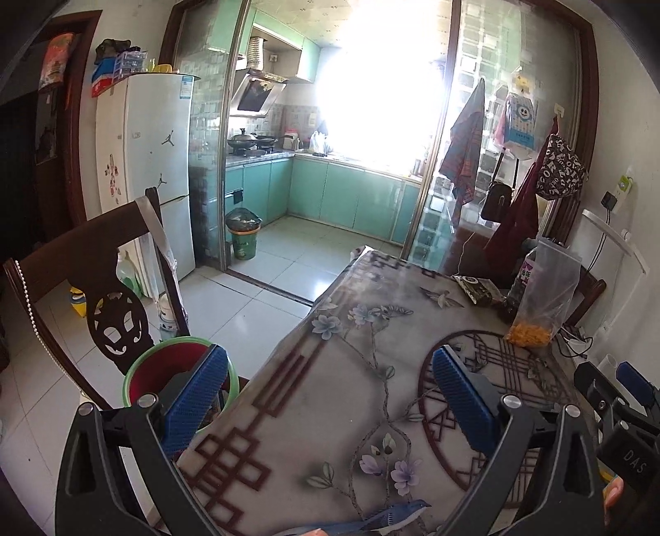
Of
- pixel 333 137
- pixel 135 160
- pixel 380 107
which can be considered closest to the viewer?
pixel 135 160

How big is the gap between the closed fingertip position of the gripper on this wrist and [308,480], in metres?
0.246

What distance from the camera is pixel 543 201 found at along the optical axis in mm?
898

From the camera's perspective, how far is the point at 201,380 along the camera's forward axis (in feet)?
0.275

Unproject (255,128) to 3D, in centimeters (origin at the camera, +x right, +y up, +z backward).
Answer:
(-89.3, 176.9, -254.4)

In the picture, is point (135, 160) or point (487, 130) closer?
point (487, 130)

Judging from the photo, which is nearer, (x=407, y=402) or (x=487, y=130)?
(x=407, y=402)

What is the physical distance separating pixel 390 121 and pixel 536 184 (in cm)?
225.7

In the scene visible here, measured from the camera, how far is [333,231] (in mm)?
2812

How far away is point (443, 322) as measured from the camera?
1.800ft

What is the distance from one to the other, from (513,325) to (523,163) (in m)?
0.827

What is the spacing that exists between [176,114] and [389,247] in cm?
229.8

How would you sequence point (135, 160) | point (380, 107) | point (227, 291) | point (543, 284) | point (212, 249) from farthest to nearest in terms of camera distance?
point (380, 107) > point (212, 249) > point (227, 291) > point (135, 160) > point (543, 284)

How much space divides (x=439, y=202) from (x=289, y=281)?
1.210m

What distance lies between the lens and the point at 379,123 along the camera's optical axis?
8.385 feet

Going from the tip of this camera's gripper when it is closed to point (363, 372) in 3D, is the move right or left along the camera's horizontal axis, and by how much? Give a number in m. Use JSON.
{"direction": "right", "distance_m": 0.056}

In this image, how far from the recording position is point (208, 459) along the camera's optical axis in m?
0.235

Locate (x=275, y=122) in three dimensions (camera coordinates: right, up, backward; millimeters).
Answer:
(-733, 2058, -2847)

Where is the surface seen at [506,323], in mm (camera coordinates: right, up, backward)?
(486, -125, -572)

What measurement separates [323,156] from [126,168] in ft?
6.949

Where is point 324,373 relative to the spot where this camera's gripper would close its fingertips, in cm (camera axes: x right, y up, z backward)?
(-0.9, -12.2, -26.2)

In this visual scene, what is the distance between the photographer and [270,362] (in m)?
0.399

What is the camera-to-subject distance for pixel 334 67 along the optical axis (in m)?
2.393

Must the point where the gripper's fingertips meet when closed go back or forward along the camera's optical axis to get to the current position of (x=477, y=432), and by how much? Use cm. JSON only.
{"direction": "back", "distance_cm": 6.8}

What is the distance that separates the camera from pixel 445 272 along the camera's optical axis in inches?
49.29

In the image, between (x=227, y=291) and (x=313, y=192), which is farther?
(x=313, y=192)

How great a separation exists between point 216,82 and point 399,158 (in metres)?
2.153
